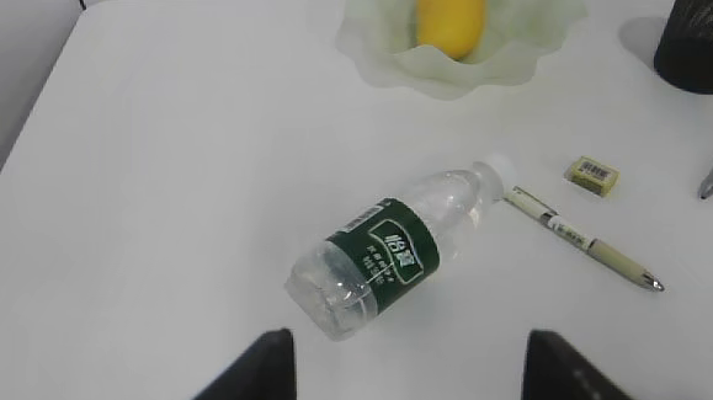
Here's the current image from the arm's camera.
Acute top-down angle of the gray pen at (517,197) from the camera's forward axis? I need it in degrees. 38 deg.
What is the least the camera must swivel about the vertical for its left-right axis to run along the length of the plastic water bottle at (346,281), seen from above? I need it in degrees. 42 deg.
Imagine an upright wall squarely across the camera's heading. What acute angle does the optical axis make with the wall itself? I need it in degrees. 42 deg.
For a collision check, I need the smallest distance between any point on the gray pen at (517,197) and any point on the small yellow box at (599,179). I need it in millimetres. 38 millimeters.
